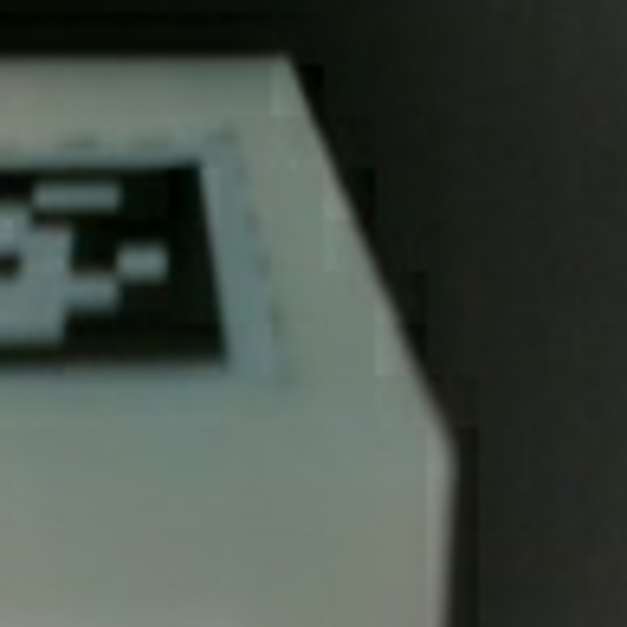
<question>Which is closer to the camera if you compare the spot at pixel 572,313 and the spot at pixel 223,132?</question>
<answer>The spot at pixel 223,132.</answer>
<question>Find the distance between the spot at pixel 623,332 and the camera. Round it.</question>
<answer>4 inches.</answer>
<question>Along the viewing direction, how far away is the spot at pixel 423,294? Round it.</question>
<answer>3 inches.</answer>
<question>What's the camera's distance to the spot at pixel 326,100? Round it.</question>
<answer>3 inches.</answer>
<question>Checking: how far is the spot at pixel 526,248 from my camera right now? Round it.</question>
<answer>3 inches.</answer>
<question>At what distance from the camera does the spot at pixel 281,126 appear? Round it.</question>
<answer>3 inches.</answer>
